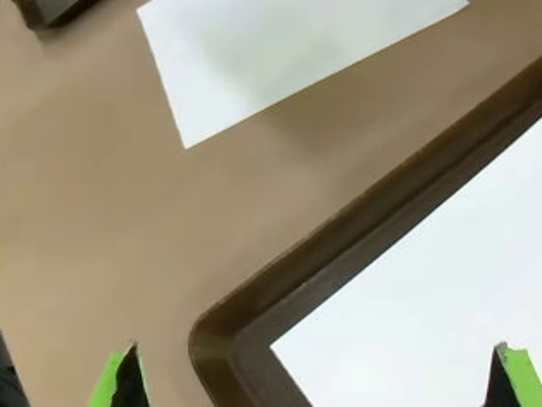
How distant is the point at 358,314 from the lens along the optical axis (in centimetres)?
45.0

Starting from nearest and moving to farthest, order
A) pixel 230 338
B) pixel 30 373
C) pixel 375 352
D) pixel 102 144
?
pixel 375 352, pixel 230 338, pixel 30 373, pixel 102 144

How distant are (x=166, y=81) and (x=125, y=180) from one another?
4.36 inches

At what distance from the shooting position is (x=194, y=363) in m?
0.45

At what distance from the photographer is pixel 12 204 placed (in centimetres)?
61.8

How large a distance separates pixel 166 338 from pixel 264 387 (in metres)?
0.10

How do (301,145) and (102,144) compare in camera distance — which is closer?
(301,145)

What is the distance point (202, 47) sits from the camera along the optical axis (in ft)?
2.02

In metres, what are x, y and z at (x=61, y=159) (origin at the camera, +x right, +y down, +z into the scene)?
(-0.218, -0.044, 0.621)

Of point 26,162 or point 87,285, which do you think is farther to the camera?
point 26,162

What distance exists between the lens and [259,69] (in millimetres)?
581

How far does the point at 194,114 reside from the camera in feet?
1.92

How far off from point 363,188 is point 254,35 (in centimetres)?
20.7

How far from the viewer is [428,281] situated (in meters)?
0.44

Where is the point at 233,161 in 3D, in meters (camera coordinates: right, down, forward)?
(-0.033, -0.037, 0.549)

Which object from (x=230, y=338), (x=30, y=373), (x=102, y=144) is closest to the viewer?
(x=230, y=338)

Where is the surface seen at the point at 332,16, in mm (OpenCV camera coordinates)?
(58, -180, 580)

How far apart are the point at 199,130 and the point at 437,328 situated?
0.934 ft

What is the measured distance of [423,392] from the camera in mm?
412

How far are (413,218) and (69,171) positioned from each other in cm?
34.6

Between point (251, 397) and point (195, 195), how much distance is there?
18.7 cm

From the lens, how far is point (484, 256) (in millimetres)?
436

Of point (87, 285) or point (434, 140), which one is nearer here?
point (434, 140)
